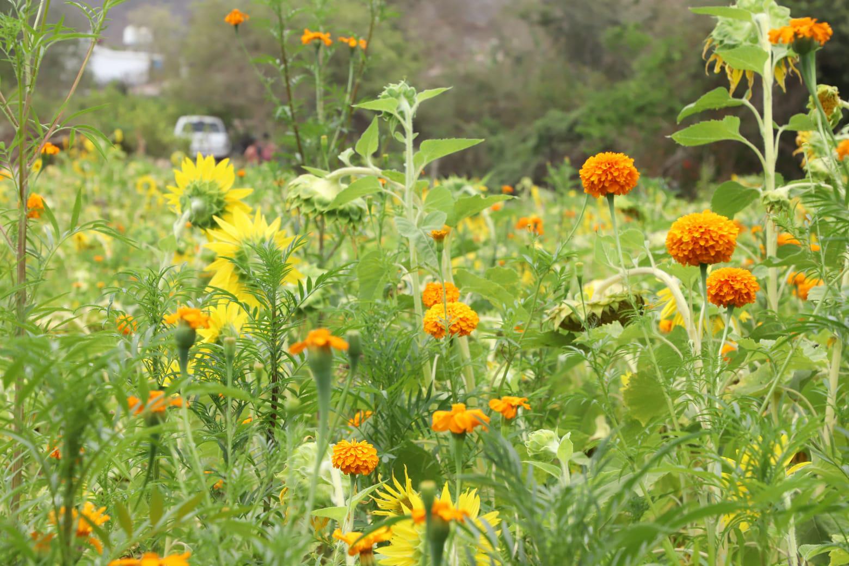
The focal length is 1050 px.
What distance separates the orange marigold flower located at x=701, y=238 from the camera?
[1] 2.2 m [2] 1.2 m
[2] 1.2 m
What distance separates the green leaf located at x=709, y=131 from the camera?
[1] 1.5 m [2] 1.0 m
[1] 1.5 m
What distance separates the point at x=601, y=307 from the camera?
[1] 1.4 m [2] 0.9 m [3] 0.6 m
[1] 1.4 m
What distance separates the point at x=192, y=205 from the camera?
[1] 0.8 m [2] 2.8 m [3] 1.5 m [4] 0.5 m
[3] 1.5 m
What distance separates the point at x=214, y=199 from the camera?
[1] 1.0 m [2] 2.5 m [3] 1.6 m
[3] 1.6 m
What distance separates the point at x=648, y=399 from the camera?
[1] 2.4 m [2] 1.3 m [3] 0.7 m
[2] 1.3 m
